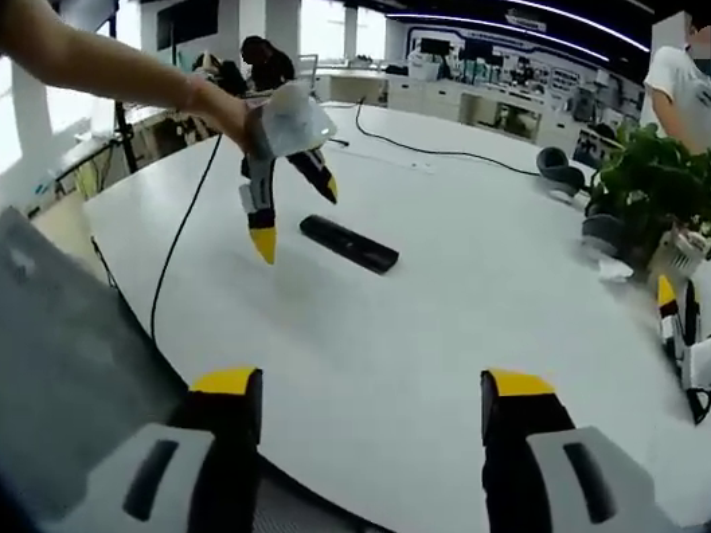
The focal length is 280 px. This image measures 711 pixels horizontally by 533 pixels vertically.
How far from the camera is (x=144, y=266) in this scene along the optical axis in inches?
13.46

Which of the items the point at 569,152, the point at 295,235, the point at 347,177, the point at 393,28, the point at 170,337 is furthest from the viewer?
the point at 393,28

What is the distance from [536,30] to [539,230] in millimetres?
6461

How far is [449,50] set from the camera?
4.02 meters

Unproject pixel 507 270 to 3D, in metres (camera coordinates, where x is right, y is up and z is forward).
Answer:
(0.207, -0.008, 0.348)

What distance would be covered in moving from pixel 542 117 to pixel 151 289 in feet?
9.25

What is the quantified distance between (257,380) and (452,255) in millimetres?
325

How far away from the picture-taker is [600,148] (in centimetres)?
204.6

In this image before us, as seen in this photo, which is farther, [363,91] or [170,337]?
[363,91]

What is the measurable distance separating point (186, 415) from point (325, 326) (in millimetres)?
218

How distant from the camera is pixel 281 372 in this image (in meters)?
0.25

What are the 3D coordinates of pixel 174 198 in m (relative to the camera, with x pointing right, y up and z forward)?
(-0.384, 0.135, 0.494)

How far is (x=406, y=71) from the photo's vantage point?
2821mm

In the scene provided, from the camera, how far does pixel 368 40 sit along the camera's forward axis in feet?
16.19

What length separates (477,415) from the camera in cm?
21.0

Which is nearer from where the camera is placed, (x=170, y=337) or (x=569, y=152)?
(x=170, y=337)

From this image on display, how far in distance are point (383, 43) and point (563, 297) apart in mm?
7085

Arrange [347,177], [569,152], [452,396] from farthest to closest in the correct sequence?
[569,152]
[347,177]
[452,396]

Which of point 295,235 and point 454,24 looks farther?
point 454,24

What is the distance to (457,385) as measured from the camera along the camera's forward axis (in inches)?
9.23

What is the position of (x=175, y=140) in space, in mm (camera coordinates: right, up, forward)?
(-1779, 1177, 2143)

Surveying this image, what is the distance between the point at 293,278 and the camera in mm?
338

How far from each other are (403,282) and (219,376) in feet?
0.86
